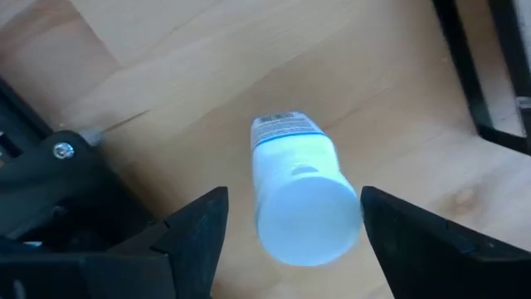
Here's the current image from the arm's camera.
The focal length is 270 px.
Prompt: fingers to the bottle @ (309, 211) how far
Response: About 0.6 inches.

